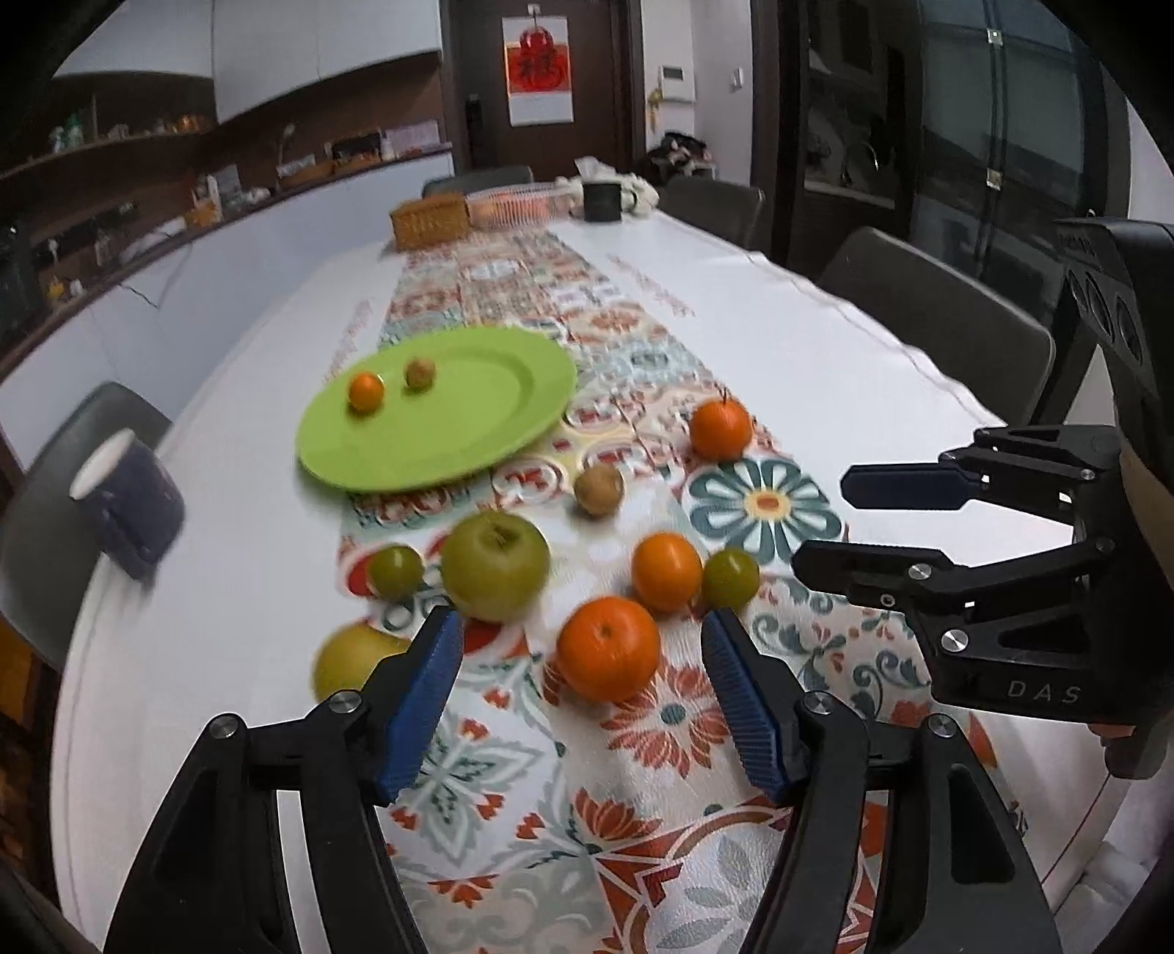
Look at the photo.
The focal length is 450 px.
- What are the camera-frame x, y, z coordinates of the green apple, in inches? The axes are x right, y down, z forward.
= (-1.3, 1.1, 7.0)
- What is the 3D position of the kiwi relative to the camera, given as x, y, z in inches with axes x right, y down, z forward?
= (0.3, -0.2, 9.1)
